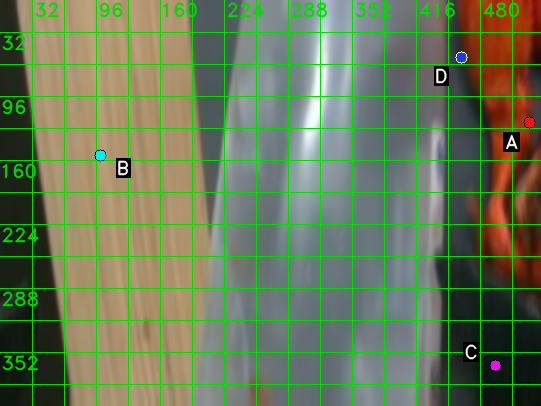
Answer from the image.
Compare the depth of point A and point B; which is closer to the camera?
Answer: Point A.
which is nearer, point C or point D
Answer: Point C.
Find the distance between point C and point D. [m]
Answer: ~0.085 meters.
